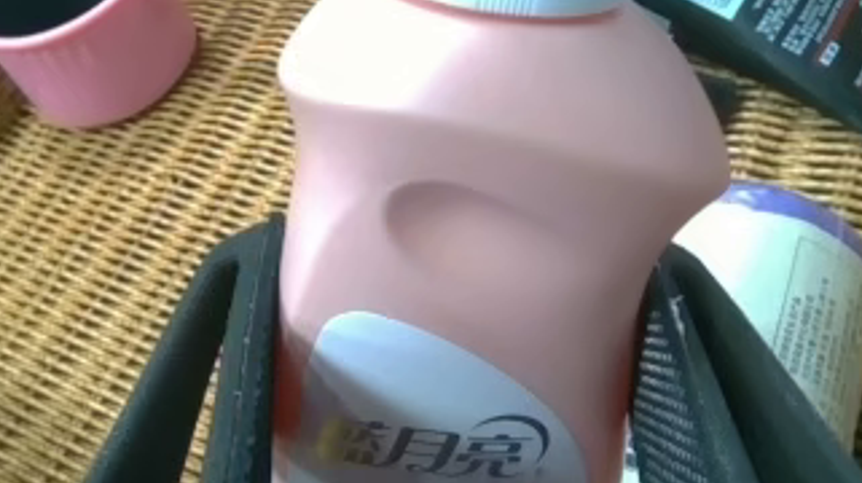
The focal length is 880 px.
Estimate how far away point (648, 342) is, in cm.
10.4
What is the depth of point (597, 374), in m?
0.100
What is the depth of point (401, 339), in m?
0.094
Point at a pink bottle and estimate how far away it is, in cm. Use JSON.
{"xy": [514, 154], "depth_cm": 8.3}
